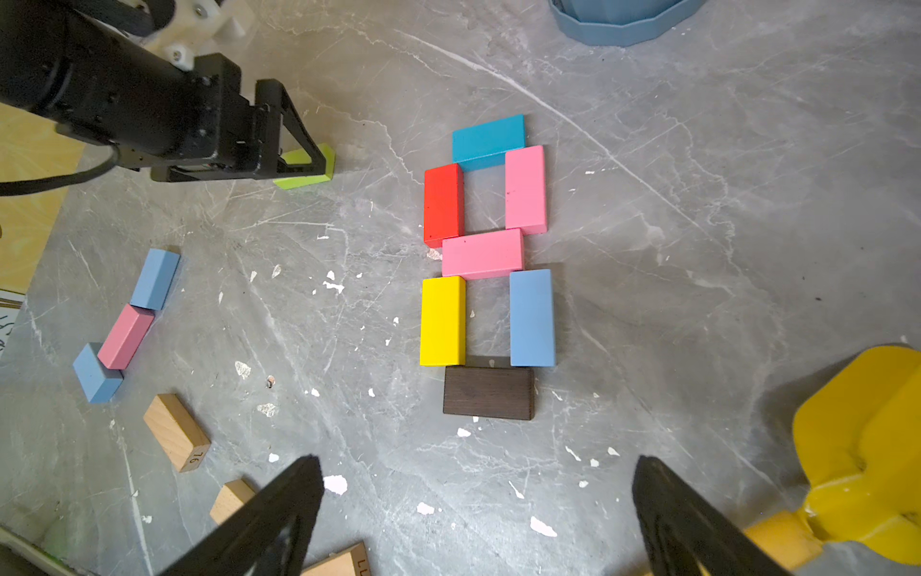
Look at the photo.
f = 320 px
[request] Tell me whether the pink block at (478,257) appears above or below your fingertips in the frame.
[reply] above
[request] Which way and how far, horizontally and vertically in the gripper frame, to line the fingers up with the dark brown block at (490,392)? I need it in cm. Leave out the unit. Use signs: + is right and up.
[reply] (+1.2, -6.2)
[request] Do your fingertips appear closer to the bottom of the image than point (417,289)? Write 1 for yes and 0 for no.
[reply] 1
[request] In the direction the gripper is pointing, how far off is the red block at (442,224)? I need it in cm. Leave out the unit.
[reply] 18.2
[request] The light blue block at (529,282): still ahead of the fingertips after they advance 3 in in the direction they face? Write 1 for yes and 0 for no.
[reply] 1
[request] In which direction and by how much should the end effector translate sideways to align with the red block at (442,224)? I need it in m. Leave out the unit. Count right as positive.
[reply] -0.023
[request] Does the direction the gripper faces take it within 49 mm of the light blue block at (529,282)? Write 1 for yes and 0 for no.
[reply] 1
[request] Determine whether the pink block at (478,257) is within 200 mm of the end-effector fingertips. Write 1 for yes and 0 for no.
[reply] 1
